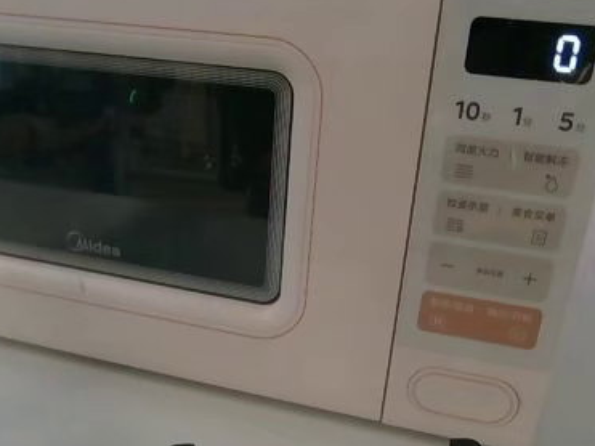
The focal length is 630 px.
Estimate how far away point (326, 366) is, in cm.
35.0
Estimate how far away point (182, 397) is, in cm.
38.1
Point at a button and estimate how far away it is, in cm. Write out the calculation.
Pixel: (445, 315)
Edges: (419, 310), (539, 330)
Size in pixels = √((539 − 419)² + (330 − 310)²) = 122 px
Physical size ≈ 5.9 cm
Depth = focal length × physical size / size in pixels = 630 × 5.9 / 122 = 30.5 cm
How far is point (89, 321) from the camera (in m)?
0.39
